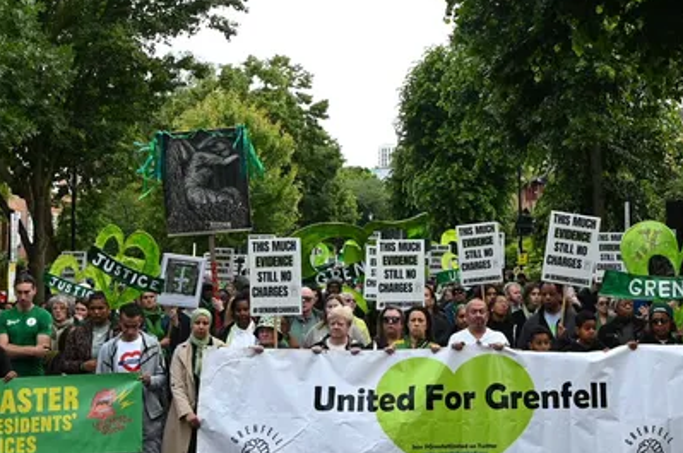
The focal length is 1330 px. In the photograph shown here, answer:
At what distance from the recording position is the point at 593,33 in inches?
769

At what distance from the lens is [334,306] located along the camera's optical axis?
11.3 meters

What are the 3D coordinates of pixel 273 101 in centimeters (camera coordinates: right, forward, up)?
(-392, 7604, 715)

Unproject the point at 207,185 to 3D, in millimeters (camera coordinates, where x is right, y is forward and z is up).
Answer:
(-1781, 17691, 548)

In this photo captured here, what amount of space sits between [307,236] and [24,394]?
9.81 meters

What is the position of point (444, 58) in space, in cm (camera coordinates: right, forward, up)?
(374, 4878, 613)

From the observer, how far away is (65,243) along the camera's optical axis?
48.8 m

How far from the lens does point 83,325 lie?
40.0 ft

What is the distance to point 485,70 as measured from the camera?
866 inches

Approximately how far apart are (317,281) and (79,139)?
13.1 m

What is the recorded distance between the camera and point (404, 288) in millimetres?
14989

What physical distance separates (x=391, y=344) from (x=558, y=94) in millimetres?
13617

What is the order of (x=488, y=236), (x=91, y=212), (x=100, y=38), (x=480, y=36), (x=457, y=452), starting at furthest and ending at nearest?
(x=91, y=212) > (x=100, y=38) > (x=480, y=36) > (x=488, y=236) > (x=457, y=452)

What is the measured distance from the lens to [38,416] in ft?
34.1

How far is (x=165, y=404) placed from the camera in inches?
413

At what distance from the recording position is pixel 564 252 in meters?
14.2

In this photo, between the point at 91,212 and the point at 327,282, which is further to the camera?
the point at 91,212

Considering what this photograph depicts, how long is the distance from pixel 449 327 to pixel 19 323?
17.0ft

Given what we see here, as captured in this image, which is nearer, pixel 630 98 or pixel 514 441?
pixel 514 441

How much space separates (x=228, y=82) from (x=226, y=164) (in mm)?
59598

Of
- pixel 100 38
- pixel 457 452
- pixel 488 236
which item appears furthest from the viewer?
pixel 100 38

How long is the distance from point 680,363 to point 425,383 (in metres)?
1.98

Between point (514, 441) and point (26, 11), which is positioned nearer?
point (514, 441)
